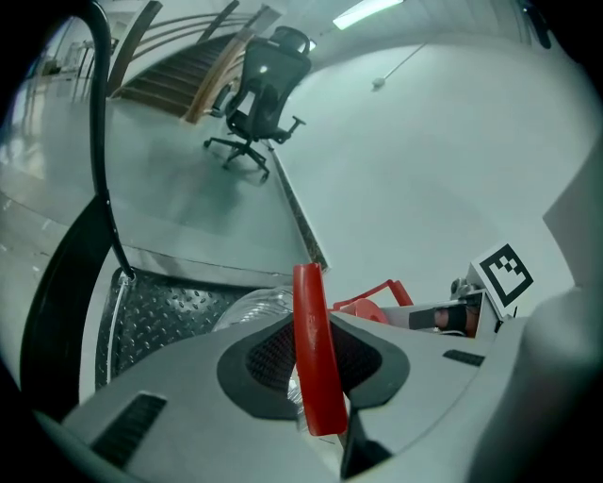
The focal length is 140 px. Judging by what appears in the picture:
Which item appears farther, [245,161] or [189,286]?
[245,161]

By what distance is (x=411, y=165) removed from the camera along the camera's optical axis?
54.3 cm

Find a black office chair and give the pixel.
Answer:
(264,103)

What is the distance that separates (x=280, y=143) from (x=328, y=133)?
1.457 feet

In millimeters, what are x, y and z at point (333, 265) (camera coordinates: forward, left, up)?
(764, -146, -130)

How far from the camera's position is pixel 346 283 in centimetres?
67.7

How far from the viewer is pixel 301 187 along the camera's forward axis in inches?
46.70

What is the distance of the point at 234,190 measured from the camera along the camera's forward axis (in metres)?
0.845

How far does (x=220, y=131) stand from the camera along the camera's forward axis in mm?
1447

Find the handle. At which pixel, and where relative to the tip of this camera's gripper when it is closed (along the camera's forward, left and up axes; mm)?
(316, 358), offset (-36, 2, -20)

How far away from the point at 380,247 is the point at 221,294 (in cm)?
70.5

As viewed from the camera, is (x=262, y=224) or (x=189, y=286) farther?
(x=262, y=224)

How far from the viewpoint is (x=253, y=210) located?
0.837m

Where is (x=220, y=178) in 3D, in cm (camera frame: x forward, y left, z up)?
(83.1, 57.5, 42.4)

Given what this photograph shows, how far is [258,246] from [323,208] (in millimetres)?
494

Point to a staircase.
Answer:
[179,71]

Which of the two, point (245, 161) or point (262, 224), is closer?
point (262, 224)

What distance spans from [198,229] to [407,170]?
38.15 inches

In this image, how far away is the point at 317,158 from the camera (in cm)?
112.6

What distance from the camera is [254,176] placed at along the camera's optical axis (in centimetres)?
116.8
